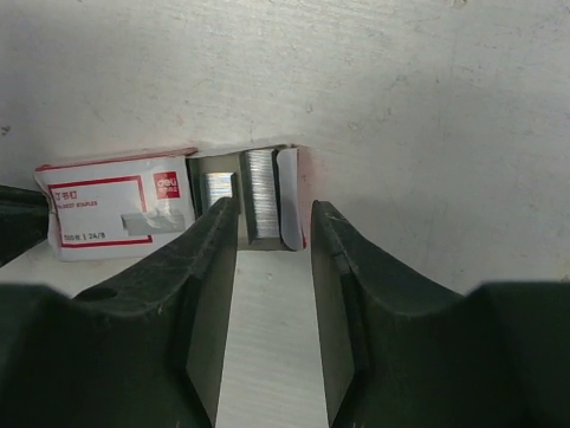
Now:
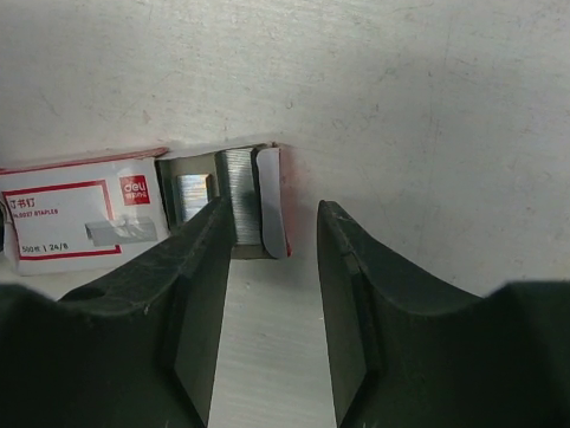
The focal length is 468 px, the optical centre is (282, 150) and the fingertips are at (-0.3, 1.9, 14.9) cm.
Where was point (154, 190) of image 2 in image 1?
[184, 186]
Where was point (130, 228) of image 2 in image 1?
[162, 220]
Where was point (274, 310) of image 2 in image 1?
[294, 299]
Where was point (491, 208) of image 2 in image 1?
[496, 205]
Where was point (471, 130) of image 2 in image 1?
[476, 132]
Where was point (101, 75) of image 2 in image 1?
[140, 82]
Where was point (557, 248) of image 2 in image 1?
[560, 244]
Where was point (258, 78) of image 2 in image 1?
[281, 85]
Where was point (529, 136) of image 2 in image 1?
[531, 138]
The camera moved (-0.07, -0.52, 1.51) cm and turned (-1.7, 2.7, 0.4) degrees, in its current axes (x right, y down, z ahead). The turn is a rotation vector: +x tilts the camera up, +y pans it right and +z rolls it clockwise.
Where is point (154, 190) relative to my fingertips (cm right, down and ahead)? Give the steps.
In image 1: (184, 186)
Lens distortion: small
With the camera's turn undone = (184, 186) rotated by (1.7, -2.7, -0.4) degrees = (161, 173)
Parallax in y = 173 - 190 = -17 px
Pixels from centre = 173 - 150 = 23 px
Depth = (focal length · move down - pixels from centre · move ahead) / parallax = (468 · (-0.52) - 23 · 1.51) / (-17) = (-243.36 - 34.73) / (-17) = -278.09 / (-17) = 16.4 cm
Right of the camera = (x - centre x) · depth / focal length = (154 - 282) · 16.4 / 468 = -4.5 cm
Down from the camera = (y - centre y) · depth / focal length = (190 - 150) · 16.4 / 468 = 1.4 cm
Offset = (right, down, depth) - fingertips = (-4.5, 1.4, 16.4) - (-0.3, 1.9, 14.9) = (-4.2, -0.5, 1.5) cm
Between the fingers? maybe
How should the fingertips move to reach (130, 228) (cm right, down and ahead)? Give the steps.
In image 1: (162, 220)
Lens distortion: small
With the camera's turn undone = (162, 220) rotated by (1.7, -2.7, -0.4) degrees = (139, 208)
Parallax in y = 208 - 228 = -20 px
Pixels from centre = 208 - 150 = 58 px
Depth = (focal length · move down - pixels from centre · move ahead) / parallax = (468 · (-0.52) - 58 · 1.51) / (-20) = (-243.36 - 87.58) / (-20) = -330.94 / (-20) = 16.5 cm
Right of the camera = (x - centre x) · depth / focal length = (130 - 282) · 16.5 / 468 = -5.4 cm
Down from the camera = (y - centre y) · depth / focal length = (228 - 150) · 16.5 / 468 = 2.8 cm
Offset = (right, down, depth) - fingertips = (-5.4, 2.8, 16.5) - (-0.3, 1.9, 14.9) = (-5.1, 0.9, 1.6) cm
Between the fingers? no
